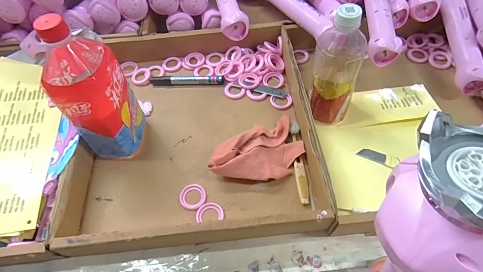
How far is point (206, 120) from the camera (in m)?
0.449
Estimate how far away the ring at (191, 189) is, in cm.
43.3
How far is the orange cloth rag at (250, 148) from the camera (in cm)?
44.4
